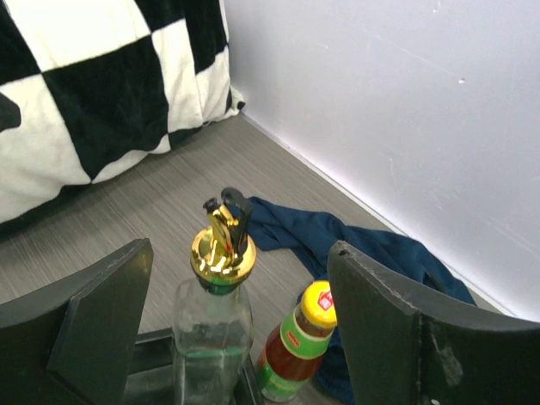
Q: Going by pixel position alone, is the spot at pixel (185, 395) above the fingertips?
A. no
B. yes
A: A
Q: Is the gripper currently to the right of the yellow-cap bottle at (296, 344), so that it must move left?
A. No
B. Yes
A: A
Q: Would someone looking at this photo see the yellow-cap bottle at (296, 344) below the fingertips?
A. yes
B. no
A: A
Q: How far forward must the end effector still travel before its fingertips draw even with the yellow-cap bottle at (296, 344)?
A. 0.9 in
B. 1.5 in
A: A
